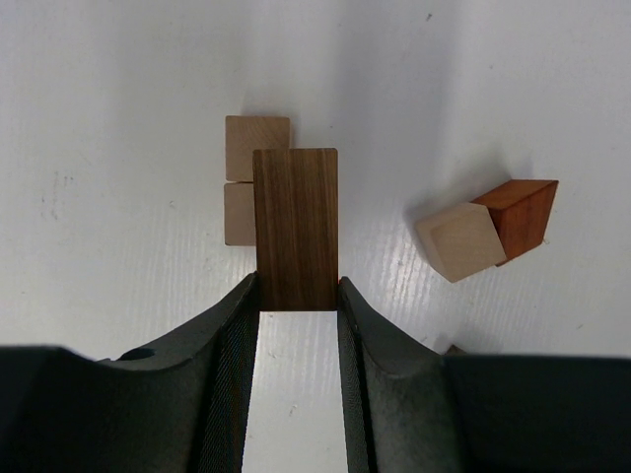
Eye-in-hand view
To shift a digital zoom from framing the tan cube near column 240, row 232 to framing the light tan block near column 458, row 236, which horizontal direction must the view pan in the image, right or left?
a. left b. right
b
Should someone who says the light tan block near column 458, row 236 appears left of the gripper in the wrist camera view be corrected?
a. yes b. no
a
